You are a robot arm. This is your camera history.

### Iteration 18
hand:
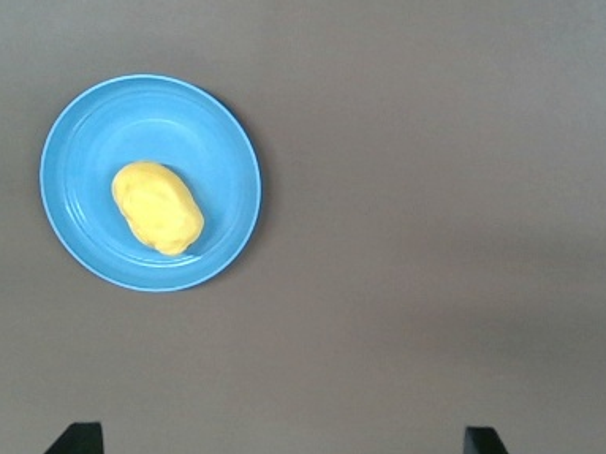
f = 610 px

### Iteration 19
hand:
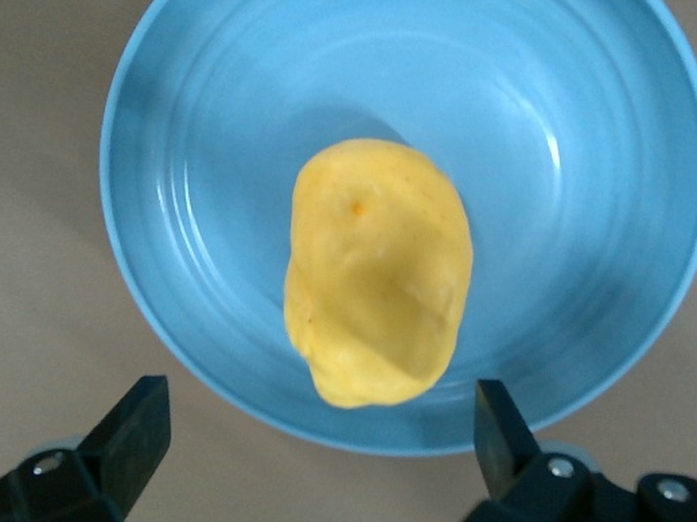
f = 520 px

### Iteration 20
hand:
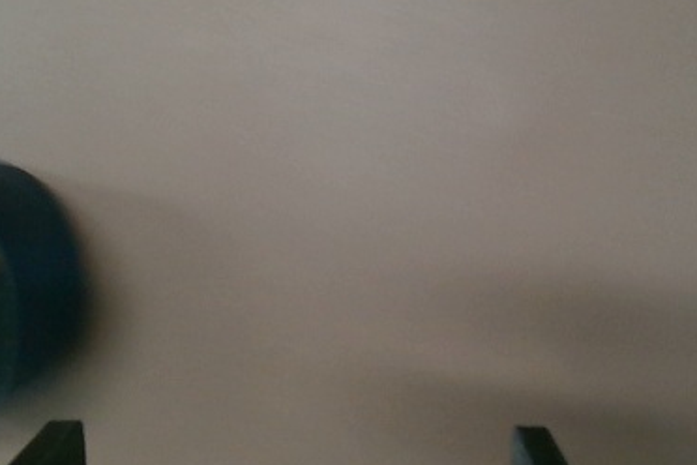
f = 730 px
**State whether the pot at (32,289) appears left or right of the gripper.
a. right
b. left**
b

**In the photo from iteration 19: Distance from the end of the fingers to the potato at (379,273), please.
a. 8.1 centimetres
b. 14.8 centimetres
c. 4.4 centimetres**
c

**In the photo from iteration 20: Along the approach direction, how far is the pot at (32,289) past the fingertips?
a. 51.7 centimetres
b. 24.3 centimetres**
b

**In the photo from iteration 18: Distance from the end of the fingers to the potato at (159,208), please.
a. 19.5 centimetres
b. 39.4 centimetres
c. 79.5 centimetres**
b

